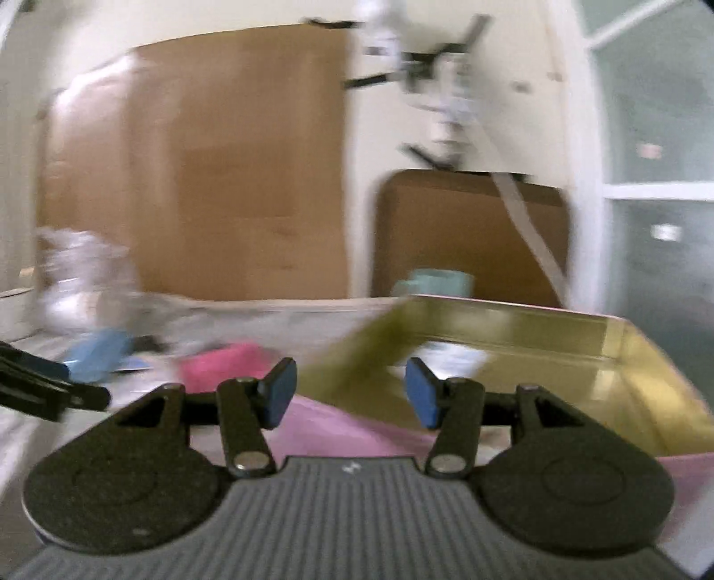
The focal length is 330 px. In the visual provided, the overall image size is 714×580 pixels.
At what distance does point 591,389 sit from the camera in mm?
285

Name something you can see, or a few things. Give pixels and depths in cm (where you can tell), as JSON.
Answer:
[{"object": "wooden panel", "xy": [231, 178], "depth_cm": 49.3}, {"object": "clear crumpled plastic bag", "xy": [85, 285]}, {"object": "window", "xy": [660, 169]}, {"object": "teal cup", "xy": [439, 281], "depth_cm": 46.4}, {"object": "white tissue pack", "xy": [450, 357], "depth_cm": 36.8}]

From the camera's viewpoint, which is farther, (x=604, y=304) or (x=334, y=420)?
(x=604, y=304)

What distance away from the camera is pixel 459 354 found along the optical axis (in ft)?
1.247

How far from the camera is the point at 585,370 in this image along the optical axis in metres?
0.327

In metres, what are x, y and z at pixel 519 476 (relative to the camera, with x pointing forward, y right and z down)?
(0.046, 0.031, 0.035)

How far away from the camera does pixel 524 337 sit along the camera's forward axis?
391 millimetres

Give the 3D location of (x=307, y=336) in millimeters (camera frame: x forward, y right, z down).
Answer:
(478, -64, 80)

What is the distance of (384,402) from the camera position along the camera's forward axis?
0.290 metres

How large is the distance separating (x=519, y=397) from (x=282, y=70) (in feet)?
1.809

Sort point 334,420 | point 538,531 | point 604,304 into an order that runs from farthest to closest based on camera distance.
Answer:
point 604,304, point 334,420, point 538,531

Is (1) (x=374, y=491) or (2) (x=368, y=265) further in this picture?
(2) (x=368, y=265)

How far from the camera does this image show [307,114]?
46.9 cm

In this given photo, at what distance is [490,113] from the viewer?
0.466 meters

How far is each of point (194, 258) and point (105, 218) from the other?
0.233 m

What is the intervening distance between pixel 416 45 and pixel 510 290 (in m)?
0.445

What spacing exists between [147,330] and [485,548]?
1.849 ft

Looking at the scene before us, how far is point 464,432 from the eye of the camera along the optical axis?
64mm
